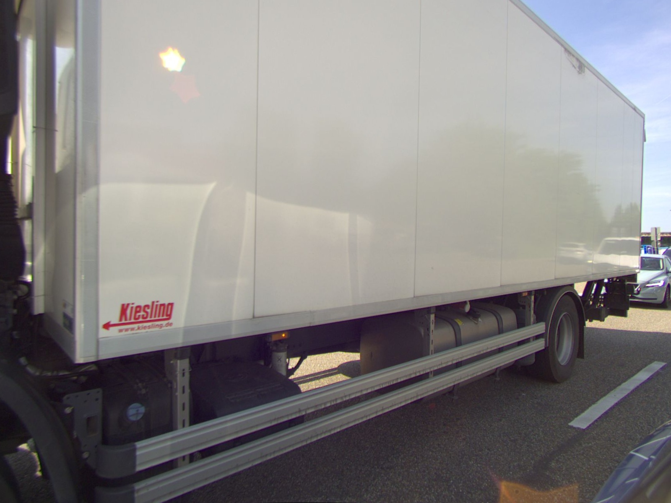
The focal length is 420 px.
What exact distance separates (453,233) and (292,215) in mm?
1492

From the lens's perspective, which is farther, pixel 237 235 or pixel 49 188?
pixel 237 235

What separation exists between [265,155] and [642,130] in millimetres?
7231

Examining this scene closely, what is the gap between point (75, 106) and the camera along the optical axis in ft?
5.07

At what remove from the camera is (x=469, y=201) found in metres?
3.27

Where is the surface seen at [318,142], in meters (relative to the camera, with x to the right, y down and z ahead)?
(-0.08, -0.51, 2.02)

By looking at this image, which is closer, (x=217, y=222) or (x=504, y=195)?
(x=217, y=222)

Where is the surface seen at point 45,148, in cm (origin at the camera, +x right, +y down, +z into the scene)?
(-110, -38, 151)

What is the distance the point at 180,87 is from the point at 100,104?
360mm

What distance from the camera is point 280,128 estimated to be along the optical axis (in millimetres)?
1888

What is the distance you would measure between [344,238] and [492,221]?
1.76 meters

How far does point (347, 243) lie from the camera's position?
2.30 m

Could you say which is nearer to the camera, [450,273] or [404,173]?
[404,173]

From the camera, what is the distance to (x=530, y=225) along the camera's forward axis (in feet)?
13.2

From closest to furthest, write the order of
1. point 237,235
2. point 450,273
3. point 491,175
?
1. point 237,235
2. point 450,273
3. point 491,175

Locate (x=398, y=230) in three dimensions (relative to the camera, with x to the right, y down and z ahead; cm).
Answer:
(40, -13, 267)

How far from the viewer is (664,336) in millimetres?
7574

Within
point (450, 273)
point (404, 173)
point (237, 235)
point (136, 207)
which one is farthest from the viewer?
point (450, 273)

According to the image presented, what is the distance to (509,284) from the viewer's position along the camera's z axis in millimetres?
3789

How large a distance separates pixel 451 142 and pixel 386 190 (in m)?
0.79

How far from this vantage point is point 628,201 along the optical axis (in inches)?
250

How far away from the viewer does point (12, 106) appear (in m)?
1.40

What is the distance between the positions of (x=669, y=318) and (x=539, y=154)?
26.1ft
